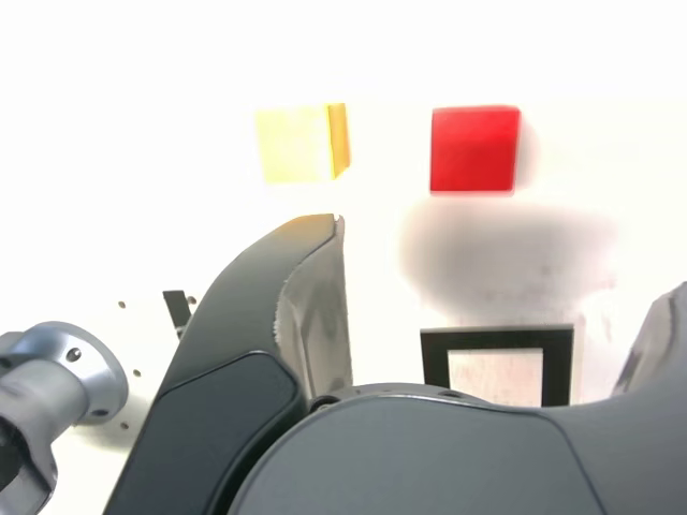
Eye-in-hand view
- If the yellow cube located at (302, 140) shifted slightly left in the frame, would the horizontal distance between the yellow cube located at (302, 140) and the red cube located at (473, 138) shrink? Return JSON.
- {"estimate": "no"}
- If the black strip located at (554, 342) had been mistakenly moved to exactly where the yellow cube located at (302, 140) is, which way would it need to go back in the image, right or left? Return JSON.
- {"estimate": "right"}
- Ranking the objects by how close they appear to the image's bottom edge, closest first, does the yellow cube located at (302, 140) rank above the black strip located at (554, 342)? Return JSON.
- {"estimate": "no"}
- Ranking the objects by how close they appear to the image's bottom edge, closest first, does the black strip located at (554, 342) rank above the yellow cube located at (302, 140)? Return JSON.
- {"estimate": "yes"}
